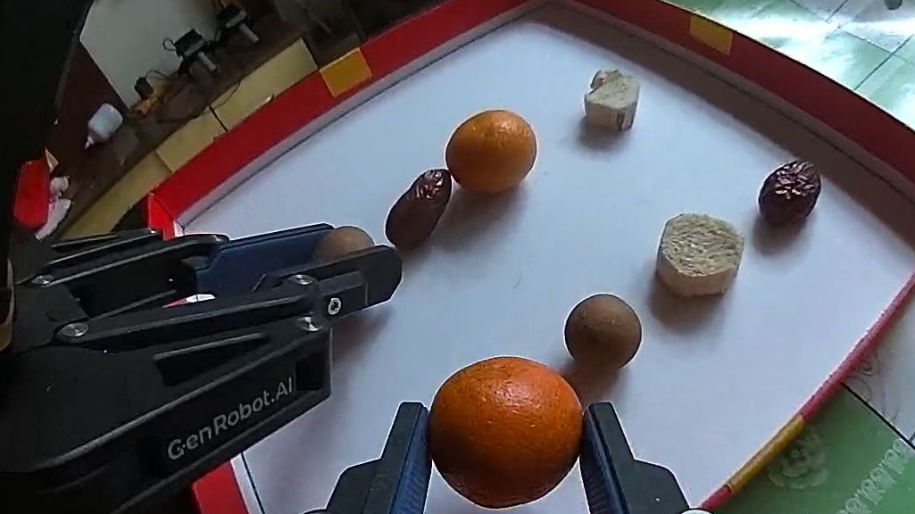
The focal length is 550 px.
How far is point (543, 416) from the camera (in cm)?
11.0
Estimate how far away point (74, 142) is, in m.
1.503
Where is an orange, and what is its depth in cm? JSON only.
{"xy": [507, 431], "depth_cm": 10.7}
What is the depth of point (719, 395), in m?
0.149
